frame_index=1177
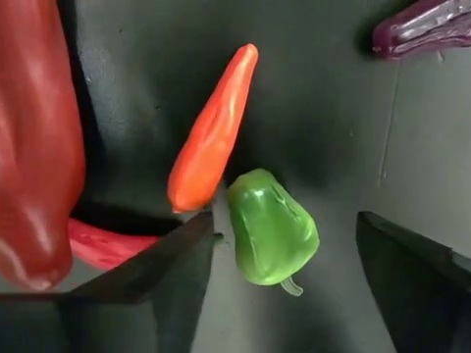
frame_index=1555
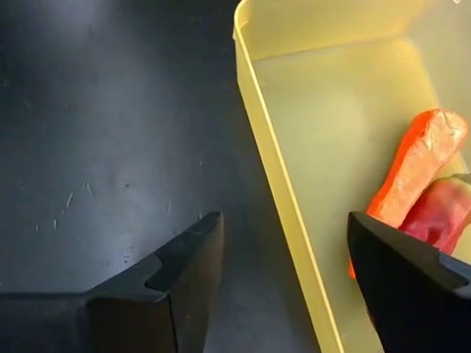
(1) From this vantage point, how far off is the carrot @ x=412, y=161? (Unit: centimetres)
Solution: 21.8
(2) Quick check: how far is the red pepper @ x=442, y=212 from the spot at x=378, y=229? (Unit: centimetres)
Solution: 16.0
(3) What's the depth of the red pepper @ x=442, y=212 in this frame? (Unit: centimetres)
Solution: 20.8
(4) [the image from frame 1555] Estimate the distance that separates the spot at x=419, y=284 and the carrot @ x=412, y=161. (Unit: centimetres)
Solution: 17.9
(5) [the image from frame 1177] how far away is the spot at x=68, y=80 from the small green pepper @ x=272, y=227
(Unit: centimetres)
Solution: 7.0
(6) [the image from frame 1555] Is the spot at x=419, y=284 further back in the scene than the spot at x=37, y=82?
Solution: No
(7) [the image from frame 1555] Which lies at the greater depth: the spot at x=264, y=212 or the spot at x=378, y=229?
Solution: spot at x=264, y=212
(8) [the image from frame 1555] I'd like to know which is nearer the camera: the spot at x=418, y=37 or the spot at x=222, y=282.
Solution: spot at x=222, y=282
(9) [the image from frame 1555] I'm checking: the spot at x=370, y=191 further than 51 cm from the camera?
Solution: No
